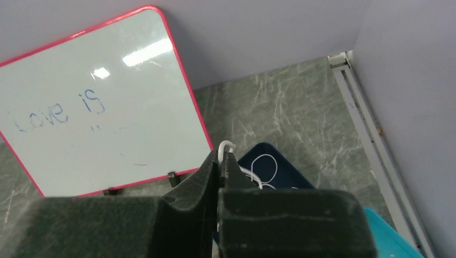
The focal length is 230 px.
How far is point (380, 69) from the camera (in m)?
0.43
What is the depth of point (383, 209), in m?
0.40
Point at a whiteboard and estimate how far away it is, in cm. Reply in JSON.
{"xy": [103, 129], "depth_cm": 44.7}
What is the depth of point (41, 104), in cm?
44.0
